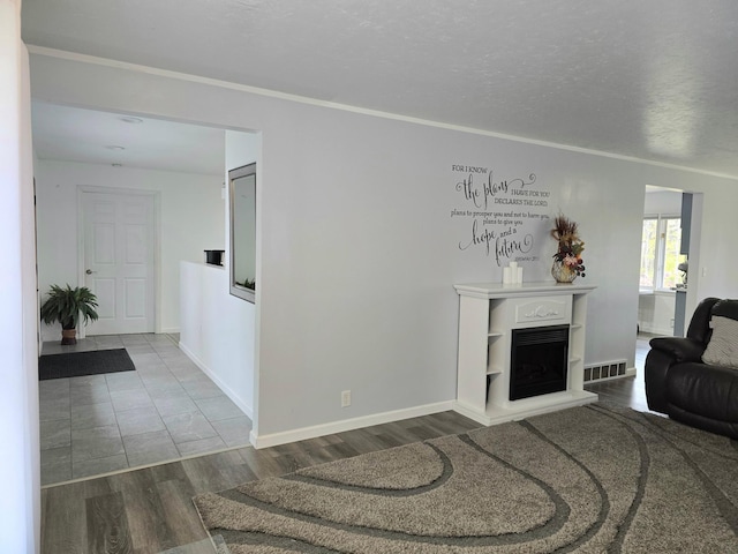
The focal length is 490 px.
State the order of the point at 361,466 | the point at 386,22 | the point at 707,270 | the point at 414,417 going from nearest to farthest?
the point at 386,22 < the point at 361,466 < the point at 414,417 < the point at 707,270

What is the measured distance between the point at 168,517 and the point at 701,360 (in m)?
3.71

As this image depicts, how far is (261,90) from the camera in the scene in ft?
9.98

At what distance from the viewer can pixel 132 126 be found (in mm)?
4336

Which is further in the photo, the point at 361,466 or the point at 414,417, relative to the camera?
the point at 414,417

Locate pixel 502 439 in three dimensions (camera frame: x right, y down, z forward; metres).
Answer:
(0.90, 1.10, 3.34)

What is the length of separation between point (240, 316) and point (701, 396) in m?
3.43

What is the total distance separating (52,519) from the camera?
233 centimetres

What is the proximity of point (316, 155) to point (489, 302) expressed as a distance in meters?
1.71

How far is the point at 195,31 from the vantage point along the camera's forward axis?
2221 millimetres

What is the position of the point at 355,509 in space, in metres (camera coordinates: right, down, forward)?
(-0.06, 1.14, 2.41)

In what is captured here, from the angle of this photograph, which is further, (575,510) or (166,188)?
(166,188)

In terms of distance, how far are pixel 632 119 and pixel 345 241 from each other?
2246 millimetres

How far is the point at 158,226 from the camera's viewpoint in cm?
714

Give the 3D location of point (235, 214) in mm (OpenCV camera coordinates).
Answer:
(-1129, -533, 4180)

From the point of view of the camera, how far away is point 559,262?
4.39 meters

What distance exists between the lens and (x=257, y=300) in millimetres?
3178

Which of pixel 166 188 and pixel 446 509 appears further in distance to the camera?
pixel 166 188

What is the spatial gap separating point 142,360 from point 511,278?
402 cm

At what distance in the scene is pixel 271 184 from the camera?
3131 millimetres

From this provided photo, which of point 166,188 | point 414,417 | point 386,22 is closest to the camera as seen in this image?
point 386,22

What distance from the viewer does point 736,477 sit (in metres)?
2.82

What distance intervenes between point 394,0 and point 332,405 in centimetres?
254
